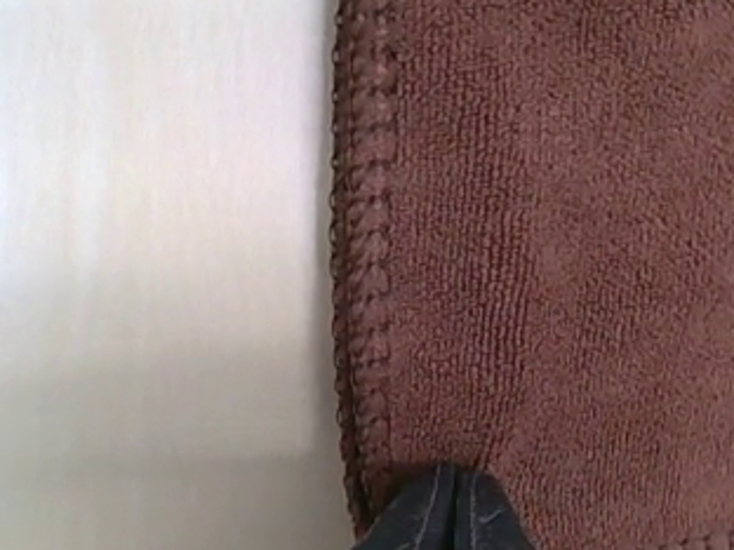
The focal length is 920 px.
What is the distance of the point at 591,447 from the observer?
151 mm

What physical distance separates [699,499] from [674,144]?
0.07 meters

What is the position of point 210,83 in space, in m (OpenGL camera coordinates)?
(-0.020, 0.024, -0.126)

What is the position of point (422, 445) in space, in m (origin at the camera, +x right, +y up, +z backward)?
(0.009, -0.027, -0.143)

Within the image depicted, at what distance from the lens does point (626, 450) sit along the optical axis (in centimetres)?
15.2

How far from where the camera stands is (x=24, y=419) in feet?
0.44

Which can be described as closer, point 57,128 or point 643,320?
point 57,128

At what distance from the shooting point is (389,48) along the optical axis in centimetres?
12.7

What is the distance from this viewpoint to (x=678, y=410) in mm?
152

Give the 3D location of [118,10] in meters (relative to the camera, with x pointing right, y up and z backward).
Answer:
(-0.030, 0.032, -0.122)

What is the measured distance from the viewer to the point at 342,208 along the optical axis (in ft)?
0.43

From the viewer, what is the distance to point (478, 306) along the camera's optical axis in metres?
0.14

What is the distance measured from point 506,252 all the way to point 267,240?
35 mm

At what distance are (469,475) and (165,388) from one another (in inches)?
1.84

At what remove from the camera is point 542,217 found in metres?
0.14

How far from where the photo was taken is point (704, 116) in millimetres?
140

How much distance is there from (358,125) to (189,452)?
0.178ft

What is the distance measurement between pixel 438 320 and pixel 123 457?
0.05 metres

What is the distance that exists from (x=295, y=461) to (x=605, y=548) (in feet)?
0.17

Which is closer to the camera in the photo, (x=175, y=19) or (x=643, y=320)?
(x=175, y=19)
